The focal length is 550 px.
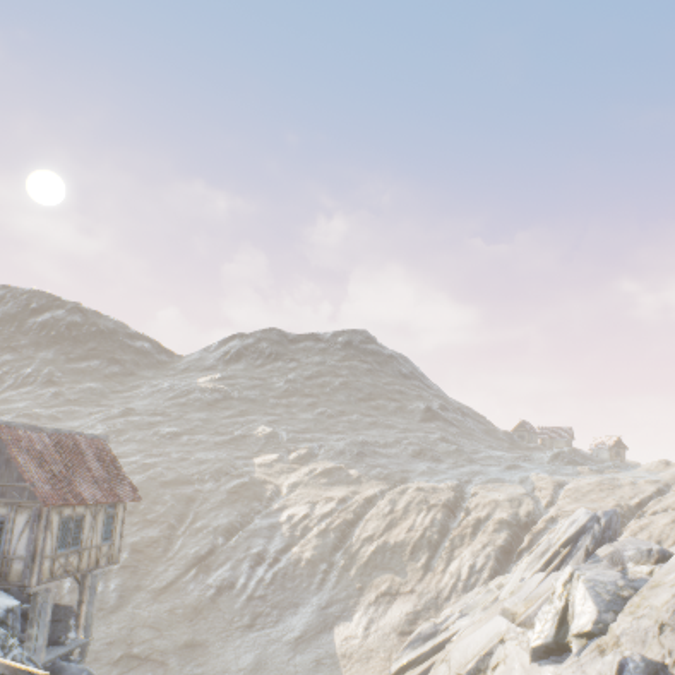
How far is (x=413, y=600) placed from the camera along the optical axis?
40.4 m

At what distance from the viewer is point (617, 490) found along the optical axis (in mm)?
53071

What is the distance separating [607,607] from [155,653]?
2933cm

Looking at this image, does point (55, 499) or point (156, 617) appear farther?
point (156, 617)

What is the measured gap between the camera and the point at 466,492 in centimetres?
6169

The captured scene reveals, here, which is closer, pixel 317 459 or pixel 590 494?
pixel 590 494

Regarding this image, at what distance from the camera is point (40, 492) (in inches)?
828

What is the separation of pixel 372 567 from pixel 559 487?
26.4m

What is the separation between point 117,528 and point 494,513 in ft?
120

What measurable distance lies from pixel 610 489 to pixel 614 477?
6781 mm

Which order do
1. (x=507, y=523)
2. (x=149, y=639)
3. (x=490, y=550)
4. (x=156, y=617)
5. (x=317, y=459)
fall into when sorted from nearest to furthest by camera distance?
(x=149, y=639), (x=156, y=617), (x=490, y=550), (x=507, y=523), (x=317, y=459)

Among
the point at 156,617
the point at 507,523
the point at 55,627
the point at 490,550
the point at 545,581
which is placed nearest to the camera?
the point at 55,627

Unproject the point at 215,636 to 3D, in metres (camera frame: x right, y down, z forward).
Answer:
(-8.74, 21.88, 38.70)

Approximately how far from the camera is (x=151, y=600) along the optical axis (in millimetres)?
42649

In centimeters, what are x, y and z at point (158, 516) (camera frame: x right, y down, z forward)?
(-1772, 1840, 5542)

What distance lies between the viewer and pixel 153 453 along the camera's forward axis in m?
73.8

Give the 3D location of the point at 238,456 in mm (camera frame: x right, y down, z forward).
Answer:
(-13094, 16797, 74977)

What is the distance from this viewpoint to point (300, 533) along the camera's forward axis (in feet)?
171

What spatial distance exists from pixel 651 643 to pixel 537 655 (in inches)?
252

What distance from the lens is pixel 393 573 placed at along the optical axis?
44.5 metres

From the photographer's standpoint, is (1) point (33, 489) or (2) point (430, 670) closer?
(1) point (33, 489)

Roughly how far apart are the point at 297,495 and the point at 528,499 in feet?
84.1

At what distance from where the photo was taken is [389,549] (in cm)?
4783
